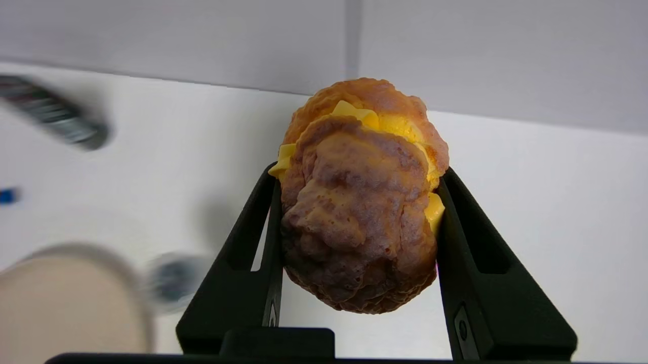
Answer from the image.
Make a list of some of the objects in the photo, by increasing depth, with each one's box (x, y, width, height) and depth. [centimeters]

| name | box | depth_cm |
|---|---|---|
| beige round plate | [0, 254, 150, 110] | 35.2 |
| small blue object | [154, 260, 42, 42] | 36.0 |
| small clear round container | [146, 253, 63, 59] | 36.0 |
| small blue object | [0, 189, 17, 16] | 39.2 |

